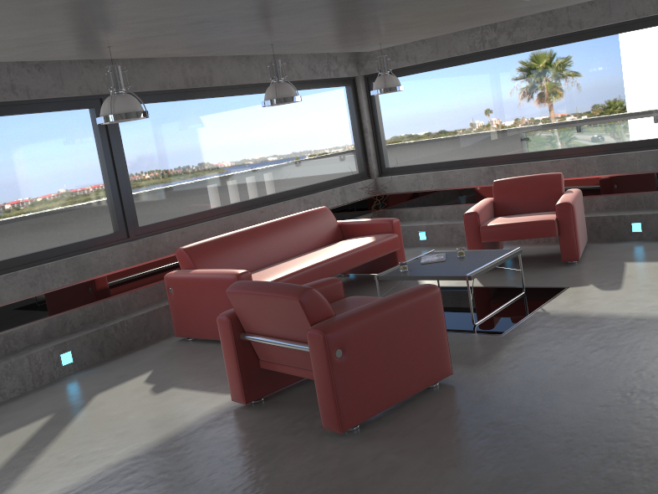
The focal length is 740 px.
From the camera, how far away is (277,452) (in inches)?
171

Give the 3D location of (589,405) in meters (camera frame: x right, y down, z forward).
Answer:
(1.49, 0.91, 4.20)

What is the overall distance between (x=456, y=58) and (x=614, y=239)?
3.18 metres

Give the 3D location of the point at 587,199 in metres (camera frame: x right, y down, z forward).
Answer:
(3.16, -0.58, 8.90)

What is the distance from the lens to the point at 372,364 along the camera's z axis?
4457 millimetres

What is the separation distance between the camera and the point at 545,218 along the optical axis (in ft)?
25.0

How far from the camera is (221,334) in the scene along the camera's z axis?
5079 mm

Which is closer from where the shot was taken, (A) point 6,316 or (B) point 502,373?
(B) point 502,373

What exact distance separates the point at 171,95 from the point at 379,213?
3.86m

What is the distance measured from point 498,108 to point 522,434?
250 inches

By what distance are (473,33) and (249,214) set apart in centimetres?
369

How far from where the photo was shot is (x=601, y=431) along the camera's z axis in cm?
386

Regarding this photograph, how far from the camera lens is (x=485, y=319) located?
6.23 meters

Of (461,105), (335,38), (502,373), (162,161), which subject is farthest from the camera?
(461,105)

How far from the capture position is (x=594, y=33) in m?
8.53

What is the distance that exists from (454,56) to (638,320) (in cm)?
521

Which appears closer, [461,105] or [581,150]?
[581,150]

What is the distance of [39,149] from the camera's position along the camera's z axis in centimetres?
705

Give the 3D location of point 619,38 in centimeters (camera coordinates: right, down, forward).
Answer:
(338, -243, 842)

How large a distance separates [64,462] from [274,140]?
5.51 m

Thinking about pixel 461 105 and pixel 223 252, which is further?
pixel 461 105

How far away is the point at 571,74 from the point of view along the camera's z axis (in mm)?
8861

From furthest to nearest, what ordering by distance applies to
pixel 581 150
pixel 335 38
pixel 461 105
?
pixel 461 105 → pixel 581 150 → pixel 335 38
